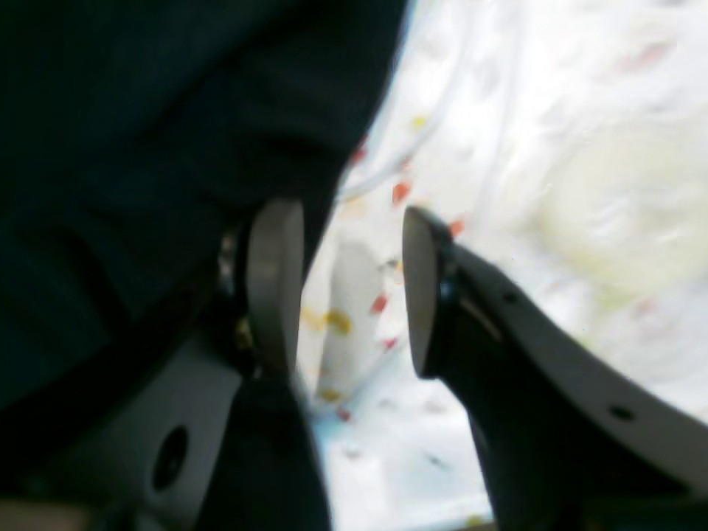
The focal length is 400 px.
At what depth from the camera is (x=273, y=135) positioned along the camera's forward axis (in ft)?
0.531

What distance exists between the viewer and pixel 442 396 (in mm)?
170

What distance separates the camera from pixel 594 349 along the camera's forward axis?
161mm

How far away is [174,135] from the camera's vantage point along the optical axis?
165 mm

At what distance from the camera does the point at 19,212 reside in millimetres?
174

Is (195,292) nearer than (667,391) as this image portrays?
Yes

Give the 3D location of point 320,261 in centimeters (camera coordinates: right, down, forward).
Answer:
(-1.4, -0.2, 16.7)

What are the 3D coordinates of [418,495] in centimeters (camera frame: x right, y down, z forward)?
(2.8, 10.1, 17.7)

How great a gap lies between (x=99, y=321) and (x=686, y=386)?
245mm

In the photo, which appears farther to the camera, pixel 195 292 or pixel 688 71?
pixel 688 71

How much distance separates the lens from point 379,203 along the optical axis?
16.2 centimetres

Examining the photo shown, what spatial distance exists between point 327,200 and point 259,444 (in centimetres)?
11.3

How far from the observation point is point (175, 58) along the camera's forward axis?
160 mm

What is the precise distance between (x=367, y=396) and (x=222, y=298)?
0.108 metres

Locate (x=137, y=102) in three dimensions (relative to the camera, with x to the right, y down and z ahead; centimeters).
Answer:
(-8.9, -6.7, 16.4)

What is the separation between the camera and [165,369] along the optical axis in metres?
0.064

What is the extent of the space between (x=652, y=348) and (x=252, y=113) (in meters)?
0.183

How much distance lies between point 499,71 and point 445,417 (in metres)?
0.139

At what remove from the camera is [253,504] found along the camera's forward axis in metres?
0.186

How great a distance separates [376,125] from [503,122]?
0.048 m
